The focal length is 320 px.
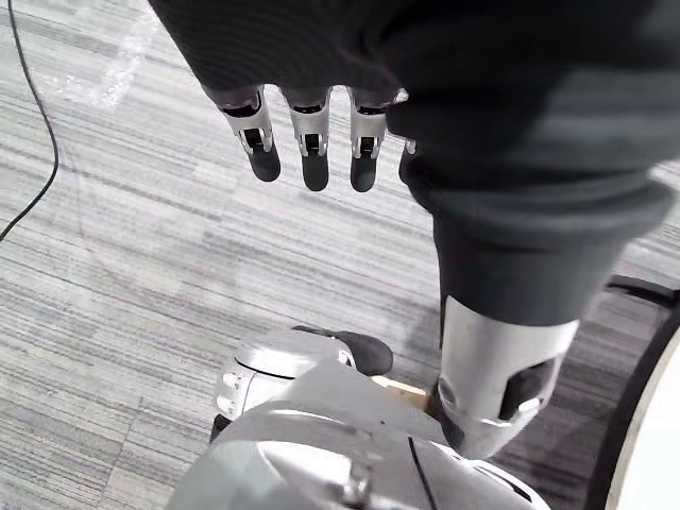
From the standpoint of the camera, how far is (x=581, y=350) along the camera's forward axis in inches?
22.61

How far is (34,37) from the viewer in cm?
63.0

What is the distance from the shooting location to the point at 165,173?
0.594 m

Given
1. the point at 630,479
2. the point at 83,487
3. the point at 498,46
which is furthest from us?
the point at 83,487

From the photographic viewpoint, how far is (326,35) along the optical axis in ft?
0.219

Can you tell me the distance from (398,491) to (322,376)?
10.8cm

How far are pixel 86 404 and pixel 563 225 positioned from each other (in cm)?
67.9

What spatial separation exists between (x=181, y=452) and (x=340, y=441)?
514 mm

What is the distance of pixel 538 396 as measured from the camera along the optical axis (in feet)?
0.260

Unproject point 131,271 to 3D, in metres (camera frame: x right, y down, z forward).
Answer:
(-0.376, 0.011, 0.554)

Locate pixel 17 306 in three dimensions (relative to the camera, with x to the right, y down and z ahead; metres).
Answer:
(-0.554, 0.070, 0.531)

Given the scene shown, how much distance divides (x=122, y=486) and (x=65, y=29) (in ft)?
2.829

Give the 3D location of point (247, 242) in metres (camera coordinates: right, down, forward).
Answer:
(-0.184, -0.040, 0.577)

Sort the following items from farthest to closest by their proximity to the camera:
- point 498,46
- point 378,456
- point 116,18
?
1. point 116,18
2. point 378,456
3. point 498,46

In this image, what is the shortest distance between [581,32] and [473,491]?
0.126m

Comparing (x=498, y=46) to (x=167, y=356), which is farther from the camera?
(x=167, y=356)

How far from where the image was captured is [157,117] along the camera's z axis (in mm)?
614

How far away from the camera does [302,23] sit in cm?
6.6

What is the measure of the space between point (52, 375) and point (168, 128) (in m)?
0.469

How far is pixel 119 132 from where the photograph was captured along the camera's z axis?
1.981 ft

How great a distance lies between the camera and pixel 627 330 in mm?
586

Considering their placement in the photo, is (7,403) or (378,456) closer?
(378,456)

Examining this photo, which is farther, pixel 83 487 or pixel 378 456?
pixel 83 487
